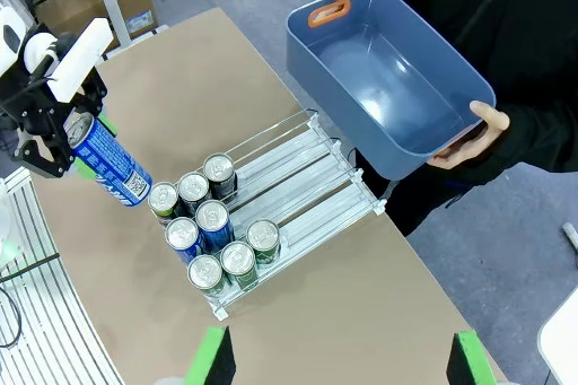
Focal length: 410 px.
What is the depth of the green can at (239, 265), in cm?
62.9
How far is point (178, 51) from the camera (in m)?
0.860
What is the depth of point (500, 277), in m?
1.799
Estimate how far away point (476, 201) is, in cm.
189.4
